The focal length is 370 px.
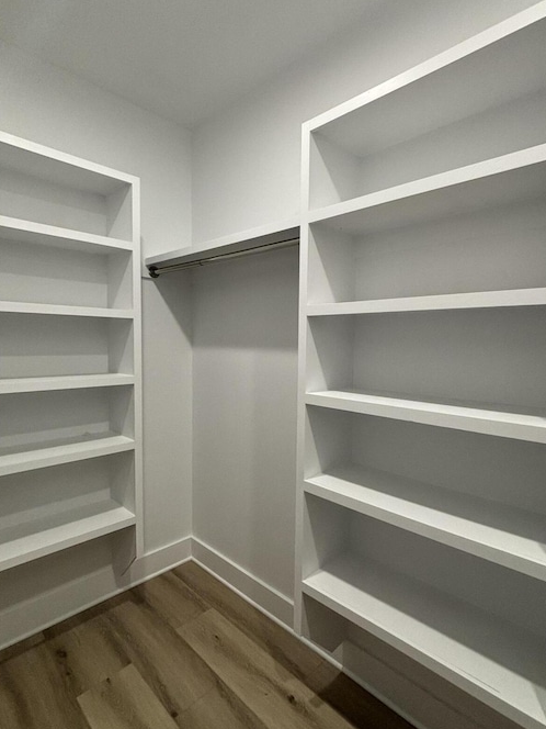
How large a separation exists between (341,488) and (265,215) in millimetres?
1303

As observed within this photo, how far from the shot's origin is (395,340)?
4.36ft

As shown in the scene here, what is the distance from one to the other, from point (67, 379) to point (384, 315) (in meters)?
1.33

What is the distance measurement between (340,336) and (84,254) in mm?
1353

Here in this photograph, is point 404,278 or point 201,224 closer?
point 404,278

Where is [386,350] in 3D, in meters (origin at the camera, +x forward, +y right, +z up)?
(1.36, 0.42, 0.05)

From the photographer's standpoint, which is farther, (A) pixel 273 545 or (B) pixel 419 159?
(A) pixel 273 545

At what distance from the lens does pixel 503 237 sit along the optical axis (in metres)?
1.07

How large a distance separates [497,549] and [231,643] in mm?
1383

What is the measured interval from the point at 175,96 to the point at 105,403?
162 centimetres

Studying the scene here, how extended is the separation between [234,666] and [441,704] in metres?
0.81

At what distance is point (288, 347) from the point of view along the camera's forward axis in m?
1.75

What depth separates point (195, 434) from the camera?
2.34 metres

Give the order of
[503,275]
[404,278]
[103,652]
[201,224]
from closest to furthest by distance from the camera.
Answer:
[503,275] → [404,278] → [103,652] → [201,224]

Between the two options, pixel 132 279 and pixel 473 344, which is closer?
pixel 473 344

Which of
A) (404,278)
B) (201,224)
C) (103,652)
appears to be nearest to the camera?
(404,278)

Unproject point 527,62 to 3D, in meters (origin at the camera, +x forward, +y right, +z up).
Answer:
(0.88, 0.63, 0.75)

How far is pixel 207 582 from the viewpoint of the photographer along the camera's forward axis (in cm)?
216

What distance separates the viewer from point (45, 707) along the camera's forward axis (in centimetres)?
144

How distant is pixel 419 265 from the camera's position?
1.26 metres

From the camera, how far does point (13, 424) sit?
5.62 feet

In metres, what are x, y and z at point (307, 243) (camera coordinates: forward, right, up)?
(1.26, 0.12, 0.42)

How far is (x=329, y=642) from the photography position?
1421 mm
